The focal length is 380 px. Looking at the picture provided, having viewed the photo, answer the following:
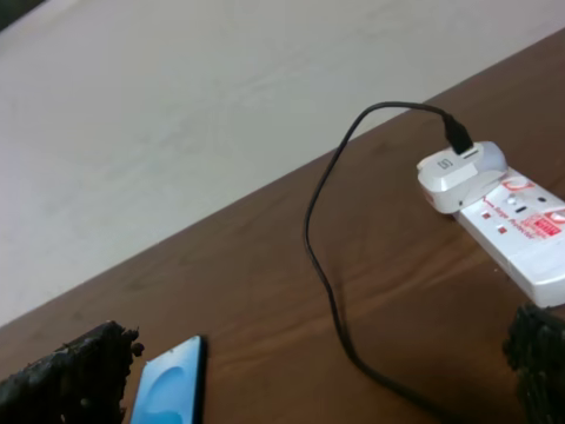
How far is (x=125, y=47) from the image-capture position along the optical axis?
0.525 metres

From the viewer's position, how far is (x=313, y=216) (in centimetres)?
47.3

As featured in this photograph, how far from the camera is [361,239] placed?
0.390 metres

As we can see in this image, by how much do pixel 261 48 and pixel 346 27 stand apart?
120mm

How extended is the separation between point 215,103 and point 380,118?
248mm

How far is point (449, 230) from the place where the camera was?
33.5cm

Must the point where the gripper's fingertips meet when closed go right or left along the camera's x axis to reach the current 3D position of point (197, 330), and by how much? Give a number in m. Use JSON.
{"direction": "left", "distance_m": 0.096}

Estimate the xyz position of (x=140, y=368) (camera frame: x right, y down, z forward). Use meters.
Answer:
(-0.150, 0.166, 0.414)

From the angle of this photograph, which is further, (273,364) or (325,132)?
(325,132)

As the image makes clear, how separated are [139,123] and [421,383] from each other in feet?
1.667

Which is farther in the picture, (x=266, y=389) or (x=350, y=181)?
(x=350, y=181)

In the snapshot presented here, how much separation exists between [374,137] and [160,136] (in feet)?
1.047

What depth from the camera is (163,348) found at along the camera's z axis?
1.390 feet

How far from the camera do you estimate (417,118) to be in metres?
0.533

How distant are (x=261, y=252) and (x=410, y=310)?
8.70 inches

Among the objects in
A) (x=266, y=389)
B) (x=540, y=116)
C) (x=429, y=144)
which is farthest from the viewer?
(x=429, y=144)

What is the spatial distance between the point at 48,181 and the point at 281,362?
49.8 cm

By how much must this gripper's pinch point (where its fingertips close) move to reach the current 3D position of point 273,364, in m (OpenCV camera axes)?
(-0.013, 0.094, 0.227)

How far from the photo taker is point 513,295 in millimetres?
254

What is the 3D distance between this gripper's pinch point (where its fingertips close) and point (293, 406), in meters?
0.216

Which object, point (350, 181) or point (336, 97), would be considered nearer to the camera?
point (350, 181)

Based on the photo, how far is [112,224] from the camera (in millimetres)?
652

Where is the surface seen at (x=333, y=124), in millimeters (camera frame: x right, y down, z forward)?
(79, -134, 580)

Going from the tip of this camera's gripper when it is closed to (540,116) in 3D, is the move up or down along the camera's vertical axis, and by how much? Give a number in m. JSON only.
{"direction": "up", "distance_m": 0.138}

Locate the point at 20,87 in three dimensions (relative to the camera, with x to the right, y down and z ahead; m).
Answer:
(-0.362, -0.172, 0.548)

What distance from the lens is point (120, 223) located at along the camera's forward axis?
0.651 metres

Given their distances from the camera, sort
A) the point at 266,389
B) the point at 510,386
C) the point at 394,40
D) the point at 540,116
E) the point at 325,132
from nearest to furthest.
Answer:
the point at 510,386
the point at 266,389
the point at 540,116
the point at 394,40
the point at 325,132
